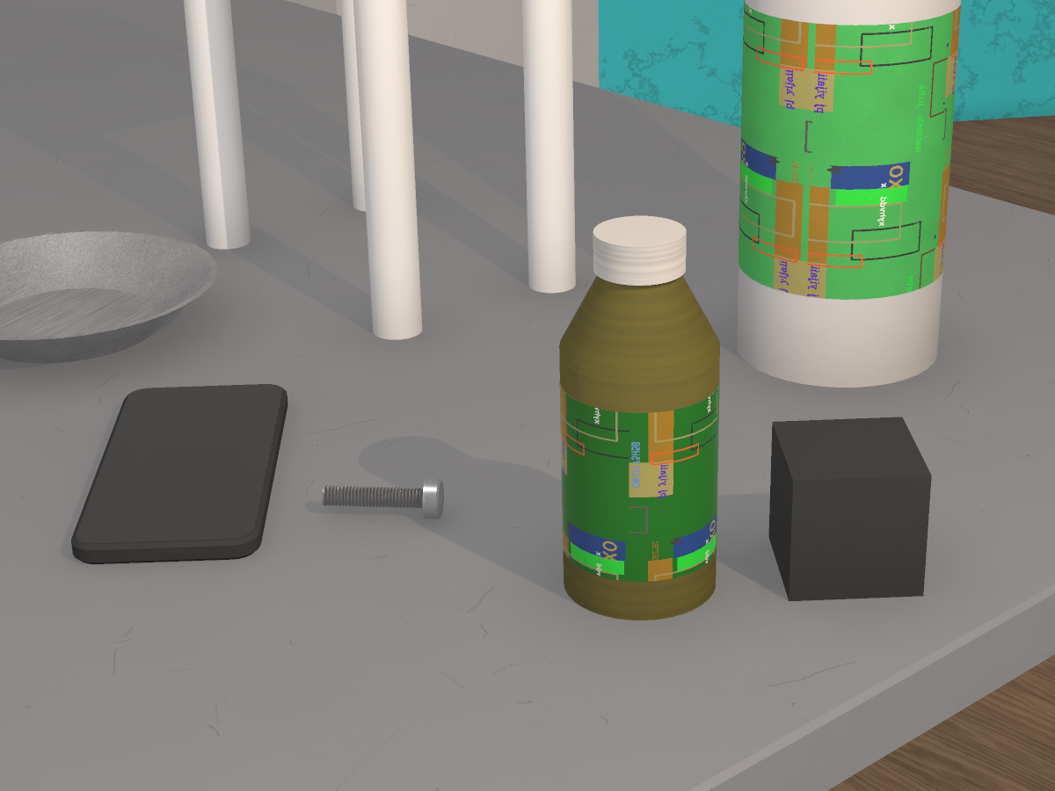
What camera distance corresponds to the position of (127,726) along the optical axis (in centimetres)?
61.6

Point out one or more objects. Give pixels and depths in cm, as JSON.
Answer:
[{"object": "bottle", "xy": [639, 430], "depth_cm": 63.8}, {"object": "bolt", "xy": [389, 497], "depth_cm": 73.5}]

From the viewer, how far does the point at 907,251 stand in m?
0.818

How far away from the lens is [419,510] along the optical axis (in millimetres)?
744

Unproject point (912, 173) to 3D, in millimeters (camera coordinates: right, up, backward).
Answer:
(156, 90, -804)

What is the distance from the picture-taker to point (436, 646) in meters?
0.655

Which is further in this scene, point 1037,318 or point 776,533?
point 1037,318

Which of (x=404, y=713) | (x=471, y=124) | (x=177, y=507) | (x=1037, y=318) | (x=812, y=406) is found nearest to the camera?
(x=404, y=713)

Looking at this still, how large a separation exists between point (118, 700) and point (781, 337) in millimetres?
340

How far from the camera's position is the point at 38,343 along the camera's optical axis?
85.2cm

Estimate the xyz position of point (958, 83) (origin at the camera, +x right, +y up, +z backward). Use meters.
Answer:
(0.792, 0.574, -3.639)

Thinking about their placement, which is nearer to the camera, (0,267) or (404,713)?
(404,713)

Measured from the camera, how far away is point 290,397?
0.841 m

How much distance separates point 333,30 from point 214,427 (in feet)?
2.273

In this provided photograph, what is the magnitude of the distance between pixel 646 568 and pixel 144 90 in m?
0.743

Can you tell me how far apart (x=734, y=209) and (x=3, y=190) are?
40.8 cm

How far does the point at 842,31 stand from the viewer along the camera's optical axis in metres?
0.775

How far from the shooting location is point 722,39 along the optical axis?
11.634 feet
